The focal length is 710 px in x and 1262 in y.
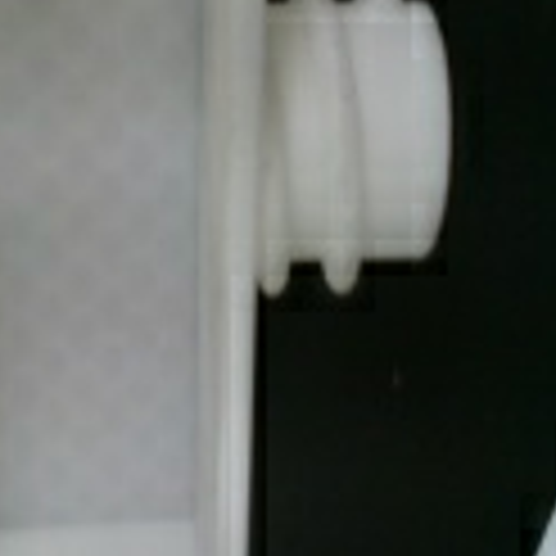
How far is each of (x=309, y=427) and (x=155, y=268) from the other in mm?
38

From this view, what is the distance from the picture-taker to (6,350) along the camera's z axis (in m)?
0.13

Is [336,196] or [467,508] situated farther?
[467,508]

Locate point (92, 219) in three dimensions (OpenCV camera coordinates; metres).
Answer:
(-0.034, -0.006, 0.127)

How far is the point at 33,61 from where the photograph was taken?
0.387 ft

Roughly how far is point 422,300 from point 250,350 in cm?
6.2

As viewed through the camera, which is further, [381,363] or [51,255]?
[381,363]

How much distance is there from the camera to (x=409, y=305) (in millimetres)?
145

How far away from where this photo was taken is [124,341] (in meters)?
0.13

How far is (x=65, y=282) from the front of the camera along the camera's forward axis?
0.423 ft

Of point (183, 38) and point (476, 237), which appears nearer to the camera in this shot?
point (183, 38)

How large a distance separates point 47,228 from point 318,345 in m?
0.06

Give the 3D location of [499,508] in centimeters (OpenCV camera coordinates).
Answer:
(4.7, 2.8, 16.3)

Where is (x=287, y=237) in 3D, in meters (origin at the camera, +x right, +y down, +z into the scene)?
(0.001, -0.003, 0.095)

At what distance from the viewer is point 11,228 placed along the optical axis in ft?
0.41

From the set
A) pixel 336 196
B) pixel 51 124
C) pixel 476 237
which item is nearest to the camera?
pixel 336 196

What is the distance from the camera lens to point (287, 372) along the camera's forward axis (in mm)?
145

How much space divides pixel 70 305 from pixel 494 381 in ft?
0.28

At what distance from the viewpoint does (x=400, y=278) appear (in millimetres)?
144

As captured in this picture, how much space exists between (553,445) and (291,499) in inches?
2.20

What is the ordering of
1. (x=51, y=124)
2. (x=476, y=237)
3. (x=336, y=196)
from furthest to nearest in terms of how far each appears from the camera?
(x=476, y=237)
(x=51, y=124)
(x=336, y=196)

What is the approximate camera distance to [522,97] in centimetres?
13.8
